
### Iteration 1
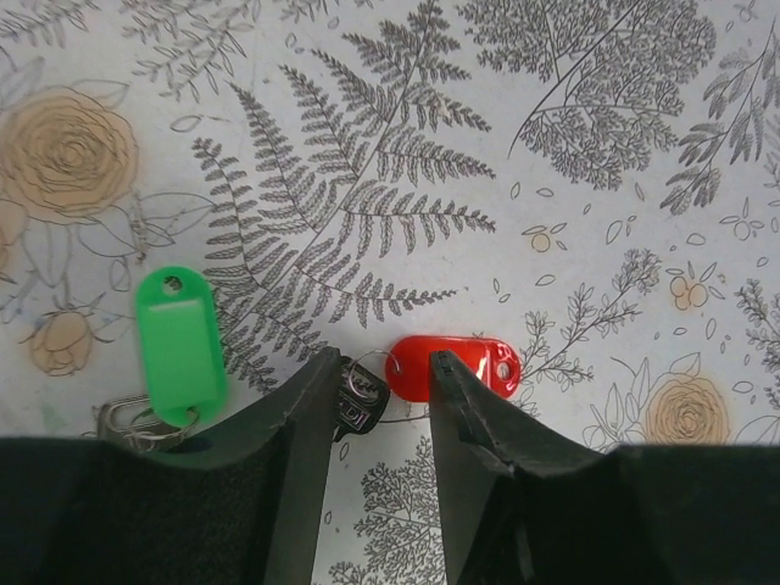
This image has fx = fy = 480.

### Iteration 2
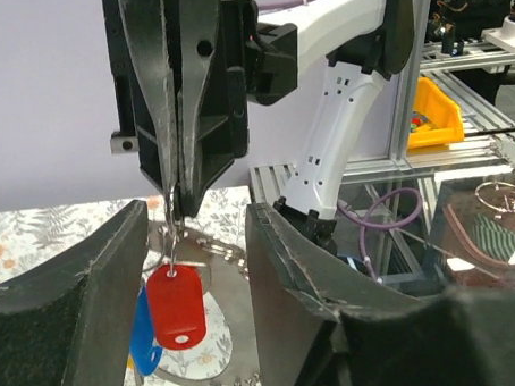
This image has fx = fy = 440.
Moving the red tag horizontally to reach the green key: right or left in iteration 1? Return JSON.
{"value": "left"}
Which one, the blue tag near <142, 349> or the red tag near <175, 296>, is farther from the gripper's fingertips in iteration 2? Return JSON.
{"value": "blue tag"}
